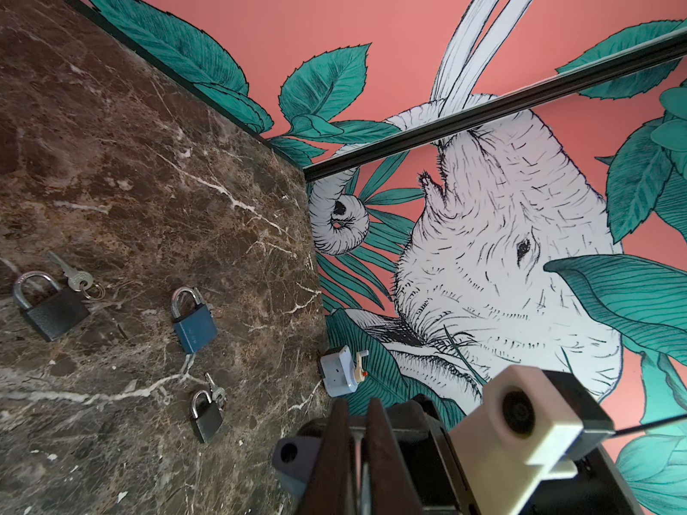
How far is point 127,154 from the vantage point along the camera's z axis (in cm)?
33.1

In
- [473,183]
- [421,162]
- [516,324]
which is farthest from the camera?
[421,162]

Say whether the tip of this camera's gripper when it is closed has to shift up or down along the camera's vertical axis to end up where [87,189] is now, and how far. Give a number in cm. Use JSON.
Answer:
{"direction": "up", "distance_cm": 11.0}

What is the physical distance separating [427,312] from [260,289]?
1.332 ft

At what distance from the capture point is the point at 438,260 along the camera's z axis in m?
0.701

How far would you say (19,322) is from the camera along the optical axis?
23.0 cm

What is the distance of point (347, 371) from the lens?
2.032ft

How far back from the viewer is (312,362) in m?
0.615

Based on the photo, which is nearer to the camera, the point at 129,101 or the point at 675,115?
the point at 129,101

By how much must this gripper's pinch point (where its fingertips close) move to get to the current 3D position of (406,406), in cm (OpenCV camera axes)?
(3.6, 3.8, 8.5)

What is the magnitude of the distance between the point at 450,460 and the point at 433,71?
0.597m

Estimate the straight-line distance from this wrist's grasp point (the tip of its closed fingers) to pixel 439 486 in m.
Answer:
0.103

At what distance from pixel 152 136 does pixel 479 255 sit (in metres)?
0.648

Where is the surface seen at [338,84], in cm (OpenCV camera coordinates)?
(-0.9, -30.5, 53.8)

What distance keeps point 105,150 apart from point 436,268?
63.0 centimetres

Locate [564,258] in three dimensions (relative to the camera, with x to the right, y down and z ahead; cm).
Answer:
(47.7, 0.2, 60.1)

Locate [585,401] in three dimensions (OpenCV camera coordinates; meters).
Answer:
(0.118, 0.066, 0.138)

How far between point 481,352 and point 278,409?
453mm

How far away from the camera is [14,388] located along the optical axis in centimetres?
22.2

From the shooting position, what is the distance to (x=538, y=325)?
61.2cm

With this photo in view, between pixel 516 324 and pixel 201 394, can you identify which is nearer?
pixel 201 394

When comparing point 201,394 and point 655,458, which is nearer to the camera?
point 201,394

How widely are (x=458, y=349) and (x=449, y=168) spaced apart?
410mm

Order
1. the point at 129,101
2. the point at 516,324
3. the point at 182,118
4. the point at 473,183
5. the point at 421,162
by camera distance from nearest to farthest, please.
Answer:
the point at 129,101
the point at 182,118
the point at 516,324
the point at 473,183
the point at 421,162

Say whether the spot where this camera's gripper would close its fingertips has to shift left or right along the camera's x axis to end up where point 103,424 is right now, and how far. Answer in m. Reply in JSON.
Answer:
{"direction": "left", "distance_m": 0.212}

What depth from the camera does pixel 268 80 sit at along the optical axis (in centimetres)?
50.1

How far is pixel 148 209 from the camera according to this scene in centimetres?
34.3
